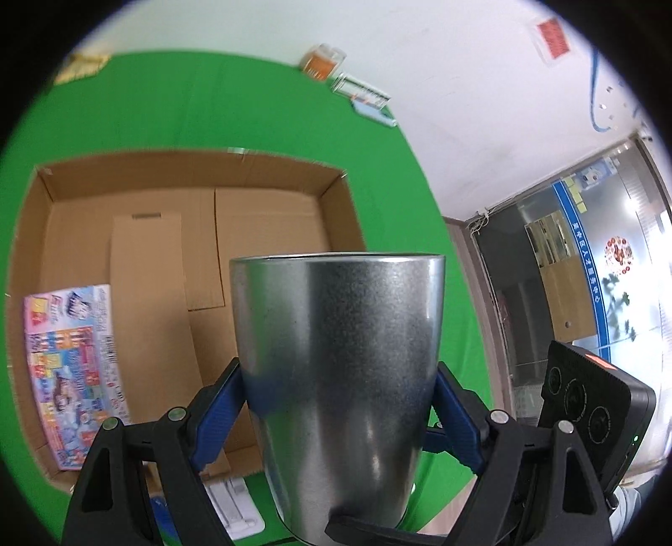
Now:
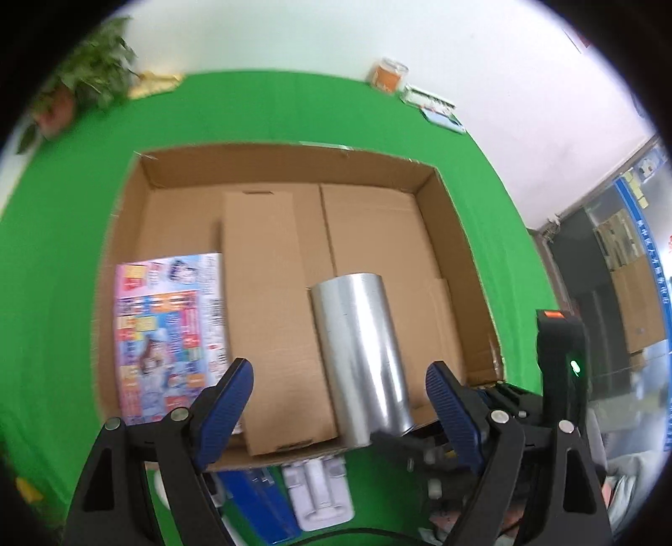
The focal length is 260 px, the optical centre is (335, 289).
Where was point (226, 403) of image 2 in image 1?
on the gripper
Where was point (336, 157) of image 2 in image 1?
[232, 162]
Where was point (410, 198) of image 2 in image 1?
[313, 200]
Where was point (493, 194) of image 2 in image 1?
[414, 195]
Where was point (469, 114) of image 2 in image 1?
[403, 108]
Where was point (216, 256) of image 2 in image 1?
[107, 289]
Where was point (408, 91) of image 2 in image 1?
[341, 80]
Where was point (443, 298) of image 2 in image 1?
hidden
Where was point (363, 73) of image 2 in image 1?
[297, 58]
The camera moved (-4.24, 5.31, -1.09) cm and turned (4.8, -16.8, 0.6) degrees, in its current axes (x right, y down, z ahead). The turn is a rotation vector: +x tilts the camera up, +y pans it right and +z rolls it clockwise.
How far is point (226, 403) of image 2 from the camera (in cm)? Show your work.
Match in image 1: it moves with the camera, so can't triangulate
Estimated depth ≈ 8.2 cm
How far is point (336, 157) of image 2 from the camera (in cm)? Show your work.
Match in image 1: (232, 162)
Lens distortion: too large to triangulate
Estimated depth ≈ 33.4 cm
